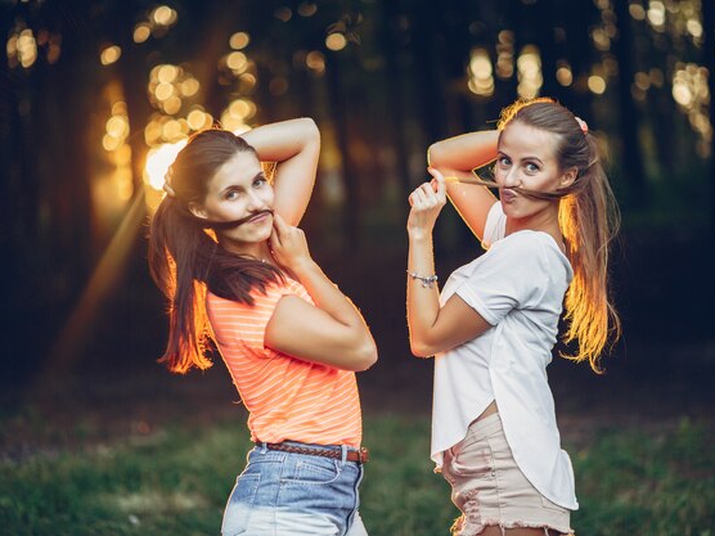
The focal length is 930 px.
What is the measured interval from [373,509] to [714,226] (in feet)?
29.5

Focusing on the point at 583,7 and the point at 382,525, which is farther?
the point at 583,7

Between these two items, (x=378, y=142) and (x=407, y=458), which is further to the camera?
(x=378, y=142)

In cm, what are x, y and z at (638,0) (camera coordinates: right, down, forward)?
(394, -376, 1311)

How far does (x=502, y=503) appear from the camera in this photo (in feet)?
8.61

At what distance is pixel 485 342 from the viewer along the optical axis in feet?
8.88

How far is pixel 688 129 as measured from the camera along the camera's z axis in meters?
26.0

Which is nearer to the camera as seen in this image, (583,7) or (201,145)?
(201,145)

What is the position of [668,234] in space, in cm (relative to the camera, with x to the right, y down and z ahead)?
(502, -54, 1508)

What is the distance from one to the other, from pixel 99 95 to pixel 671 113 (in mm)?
18072

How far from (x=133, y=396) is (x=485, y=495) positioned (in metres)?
6.71

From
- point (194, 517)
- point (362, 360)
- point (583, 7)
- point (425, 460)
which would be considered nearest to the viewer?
point (362, 360)

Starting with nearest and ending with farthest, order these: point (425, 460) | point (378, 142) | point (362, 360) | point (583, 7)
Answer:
point (362, 360)
point (425, 460)
point (583, 7)
point (378, 142)

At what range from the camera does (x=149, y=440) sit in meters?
6.96

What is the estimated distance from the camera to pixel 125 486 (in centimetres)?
574

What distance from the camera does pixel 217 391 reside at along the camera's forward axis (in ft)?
29.8

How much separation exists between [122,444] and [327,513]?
4666mm

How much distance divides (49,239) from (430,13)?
9850 millimetres

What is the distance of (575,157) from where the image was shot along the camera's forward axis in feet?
9.09

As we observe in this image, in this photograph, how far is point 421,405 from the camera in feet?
27.2

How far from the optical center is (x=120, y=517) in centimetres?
512

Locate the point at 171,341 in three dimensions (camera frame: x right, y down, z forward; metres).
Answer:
(-0.53, 0.21, 2.67)

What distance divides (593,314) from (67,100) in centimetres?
1143
